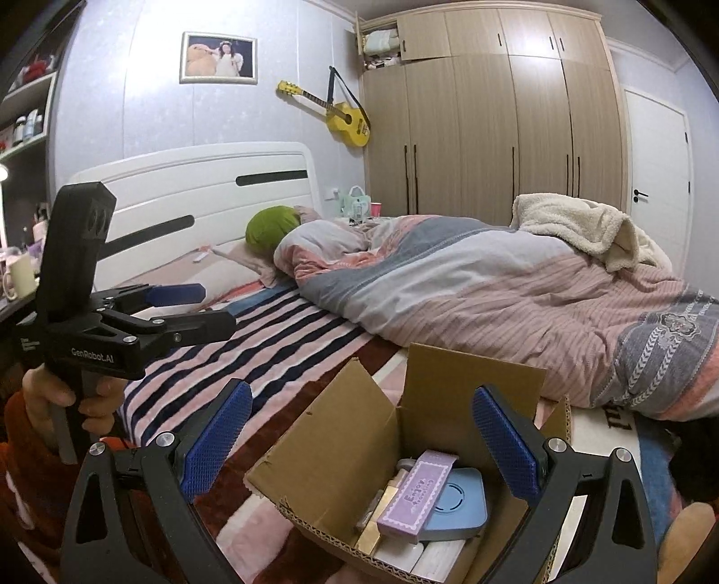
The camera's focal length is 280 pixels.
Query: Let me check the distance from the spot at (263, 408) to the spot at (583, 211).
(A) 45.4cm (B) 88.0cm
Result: (B) 88.0cm
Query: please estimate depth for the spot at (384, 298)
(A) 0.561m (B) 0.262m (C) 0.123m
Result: (A) 0.561m
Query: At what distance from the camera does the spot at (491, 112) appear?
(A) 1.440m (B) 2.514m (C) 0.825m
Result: (A) 1.440m
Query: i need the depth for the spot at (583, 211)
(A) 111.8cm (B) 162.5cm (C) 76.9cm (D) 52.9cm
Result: (D) 52.9cm
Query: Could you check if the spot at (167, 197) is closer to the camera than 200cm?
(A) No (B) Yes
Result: (B) Yes
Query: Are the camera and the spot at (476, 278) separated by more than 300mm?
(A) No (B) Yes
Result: (B) Yes
